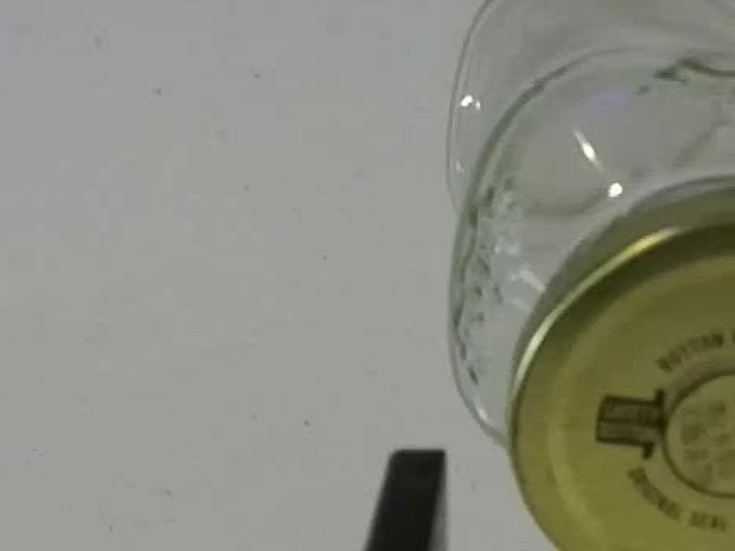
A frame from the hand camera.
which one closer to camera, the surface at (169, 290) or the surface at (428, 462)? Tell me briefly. the surface at (428, 462)
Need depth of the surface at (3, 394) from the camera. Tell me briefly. It's roughly 14.4in from the lens.
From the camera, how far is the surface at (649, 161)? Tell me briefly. That's 6.6in.
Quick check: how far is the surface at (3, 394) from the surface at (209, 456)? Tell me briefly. Around 2.4in.
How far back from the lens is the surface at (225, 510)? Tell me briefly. Approximately 14.8in.
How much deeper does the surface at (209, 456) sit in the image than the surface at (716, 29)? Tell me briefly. The surface at (209, 456) is 3.2in farther back.
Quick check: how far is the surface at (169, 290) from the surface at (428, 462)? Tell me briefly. I'd say 8.2in.
